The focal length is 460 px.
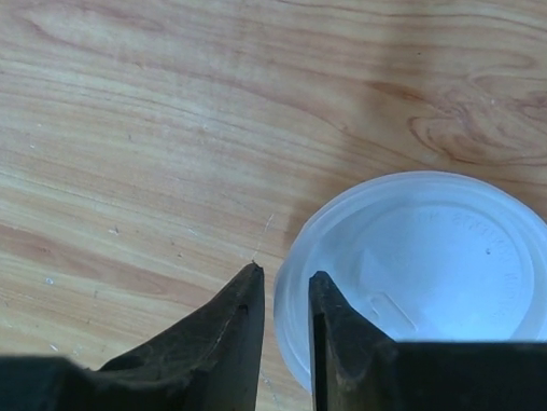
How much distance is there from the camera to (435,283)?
0.486ft

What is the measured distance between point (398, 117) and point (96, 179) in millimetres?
109

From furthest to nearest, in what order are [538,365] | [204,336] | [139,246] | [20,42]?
[139,246], [20,42], [204,336], [538,365]

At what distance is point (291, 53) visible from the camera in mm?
137

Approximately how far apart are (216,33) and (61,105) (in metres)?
0.062

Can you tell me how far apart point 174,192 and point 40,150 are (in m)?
0.052

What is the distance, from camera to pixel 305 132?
5.76 inches

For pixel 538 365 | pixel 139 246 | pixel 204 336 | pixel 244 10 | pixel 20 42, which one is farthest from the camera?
pixel 139 246

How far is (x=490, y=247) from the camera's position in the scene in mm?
140

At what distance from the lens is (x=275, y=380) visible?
198mm

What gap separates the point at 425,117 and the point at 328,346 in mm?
82

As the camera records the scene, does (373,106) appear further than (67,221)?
No

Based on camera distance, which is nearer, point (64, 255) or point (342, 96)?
point (342, 96)

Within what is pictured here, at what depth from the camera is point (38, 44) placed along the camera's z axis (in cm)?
15.4

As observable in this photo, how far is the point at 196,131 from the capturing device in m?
0.155

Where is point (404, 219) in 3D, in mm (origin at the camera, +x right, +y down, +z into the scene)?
(41, 4, 142)

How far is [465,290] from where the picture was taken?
0.482ft

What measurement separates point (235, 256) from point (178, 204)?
28 millimetres

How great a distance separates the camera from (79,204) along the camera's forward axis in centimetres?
17.9

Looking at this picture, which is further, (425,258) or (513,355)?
(425,258)

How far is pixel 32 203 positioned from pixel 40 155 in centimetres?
2.2

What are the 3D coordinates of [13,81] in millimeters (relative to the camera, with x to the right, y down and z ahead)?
(-88, -42, 163)

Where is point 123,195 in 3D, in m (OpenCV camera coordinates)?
(-0.055, -0.003, 0.173)
